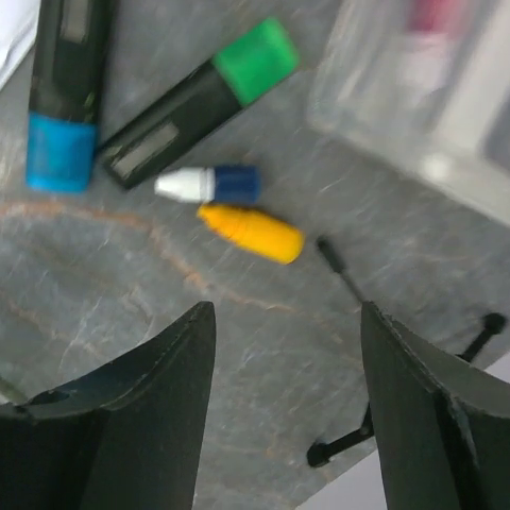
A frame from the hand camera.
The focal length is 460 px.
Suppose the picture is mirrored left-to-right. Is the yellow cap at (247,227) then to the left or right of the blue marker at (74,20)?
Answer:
left
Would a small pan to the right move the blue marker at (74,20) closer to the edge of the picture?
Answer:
yes
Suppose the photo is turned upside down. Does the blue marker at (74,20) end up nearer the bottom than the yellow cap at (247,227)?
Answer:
yes
